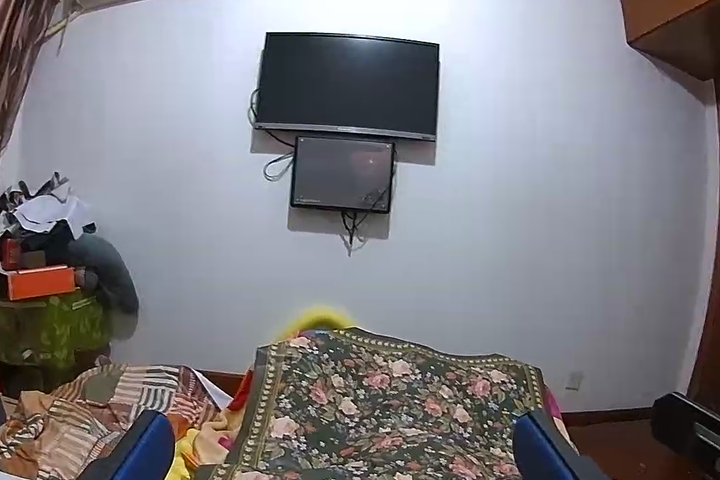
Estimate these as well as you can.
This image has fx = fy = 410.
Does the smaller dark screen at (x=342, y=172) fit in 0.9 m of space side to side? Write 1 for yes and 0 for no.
1
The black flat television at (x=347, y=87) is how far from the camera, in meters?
1.515 m
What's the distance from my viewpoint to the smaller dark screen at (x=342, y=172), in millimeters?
1570 mm
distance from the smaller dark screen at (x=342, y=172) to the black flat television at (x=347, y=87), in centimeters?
36.2 cm
